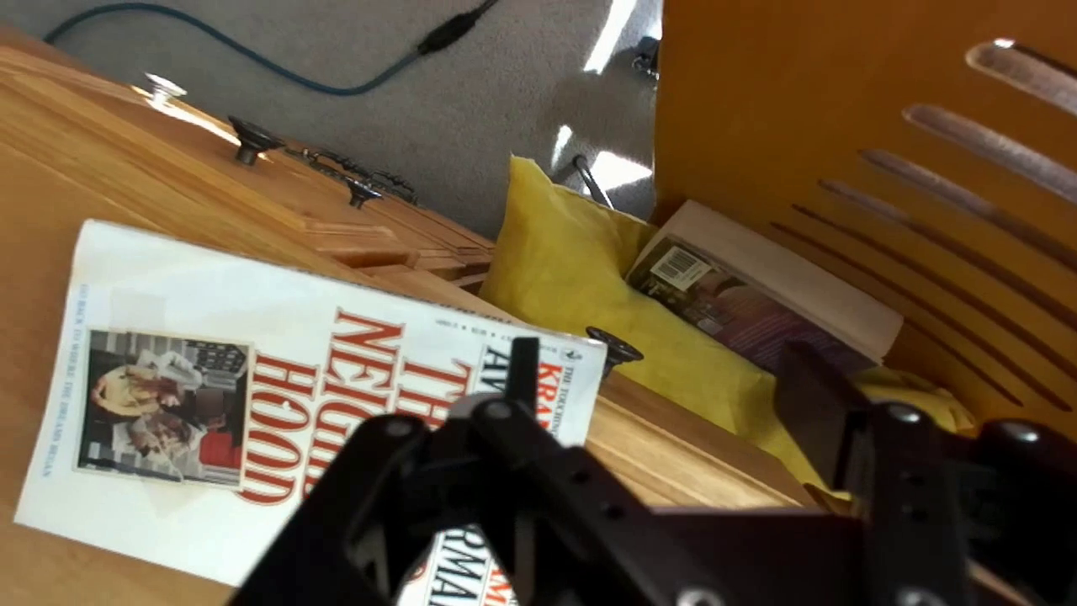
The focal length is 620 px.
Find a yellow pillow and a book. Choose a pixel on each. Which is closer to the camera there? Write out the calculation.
Yellow pillow: pixel (570, 242), depth ≈ 47.2 cm
Book: pixel (730, 280), depth ≈ 42.0 cm
Depths: 42.0 < 47.2
Answer: book
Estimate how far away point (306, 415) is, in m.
0.201
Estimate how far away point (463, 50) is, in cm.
95.7
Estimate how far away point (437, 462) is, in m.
0.113
